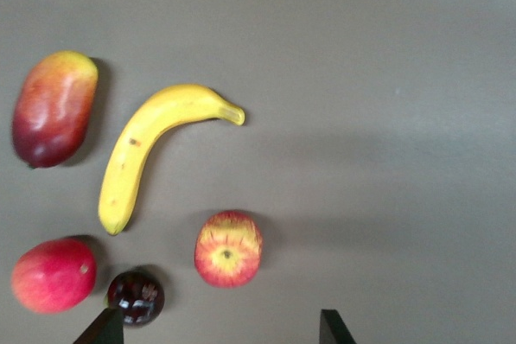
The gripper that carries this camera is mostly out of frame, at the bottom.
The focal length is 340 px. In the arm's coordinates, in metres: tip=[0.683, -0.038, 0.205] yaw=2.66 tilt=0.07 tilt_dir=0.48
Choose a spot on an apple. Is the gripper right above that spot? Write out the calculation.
Apple: at (228, 247)
Where the gripper would land: (237, 244)
Gap right in the image ≈ -0.008 m
Gap up in the image ≈ -0.003 m
Image right, in the arm's axes = (cos(yaw), sin(yaw)) = (cos(2.66), sin(2.66)) = (-0.886, 0.463)
Image up, in the arm's axes = (-sin(yaw), cos(yaw)) = (-0.463, -0.886)
Move = gap right × image right + gap up × image up = -0.008 × (-0.886, 0.463) + (-0.003) × (-0.463, -0.886) = (0.008, -0.001) m
Target = tip + move = (0.683, -0.038) + (0.008, -0.001) = (0.691, -0.039) m
Length of the move = √(0.008² + (-0.001)²) = 0.008 m
Lined up (within 0.02 m)? 0.008 < 0.02, so yes
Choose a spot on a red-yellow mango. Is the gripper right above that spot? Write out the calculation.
Red-yellow mango: at (54, 106)
Where the gripper would land: (237, 244)
Gap right in the image ≈ -0.167 m
Gap up in the image ≈ 0.129 m
Image right, in the arm's axes = (cos(yaw), sin(yaw)) = (cos(2.66), sin(2.66)) = (-0.886, 0.463)
Image up, in the arm's axes = (-sin(yaw), cos(yaw)) = (-0.463, -0.886)
Move = gap right × image right + gap up × image up = -0.167 × (-0.886, 0.463) + 0.129 × (-0.463, -0.886) = (0.088, -0.192) m
Target = tip + move = (0.683, -0.038) + (0.088, -0.192) = (0.771, -0.230) m
Length of the move = √(0.088² + (-0.192)²) = 0.211 m
Lined up (within 0.02 m)? 0.211 ≥ 0.02, so no
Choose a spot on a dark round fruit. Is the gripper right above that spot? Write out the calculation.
Dark round fruit: at (134, 297)
Where the gripper would land: (237, 244)
Gap right in the image ≈ -0.107 m
Gap up in the image ≈ -0.061 m
Image right, in the arm's axes = (cos(yaw), sin(yaw)) = (cos(2.66), sin(2.66)) = (-0.886, 0.463)
Image up, in the arm's axes = (-sin(yaw), cos(yaw)) = (-0.463, -0.886)
Move = gap right × image right + gap up × image up = -0.107 × (-0.886, 0.463) + (-0.061) × (-0.463, -0.886) = (0.123, 0.005) m
Target = tip + move = (0.683, -0.038) + (0.123, 0.005) = (0.806, -0.033) m
Length of the move = √(0.123² + 0.005²) = 0.123 m
Lined up (within 0.02 m)? 0.123 ≥ 0.02, so no
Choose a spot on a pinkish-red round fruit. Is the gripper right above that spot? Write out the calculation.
Pinkish-red round fruit: at (54, 273)
Where the gripper would land: (237, 244)
Gap right in the image ≈ -0.180 m
Gap up in the image ≈ -0.029 m
Image right, in the arm's axes = (cos(yaw), sin(yaw)) = (cos(2.66), sin(2.66)) = (-0.886, 0.463)
Image up, in the arm's axes = (-sin(yaw), cos(yaw)) = (-0.463, -0.886)
Move = gap right × image right + gap up × image up = -0.180 × (-0.886, 0.463) + (-0.029) × (-0.463, -0.886) = (0.173, -0.058) m
Target = tip + move = (0.683, -0.038) + (0.173, -0.058) = (0.856, -0.096) m
Length of the move = √(0.173² + (-0.058)²) = 0.182 m
Lined up (within 0.02 m)? 0.182 ≥ 0.02, so no
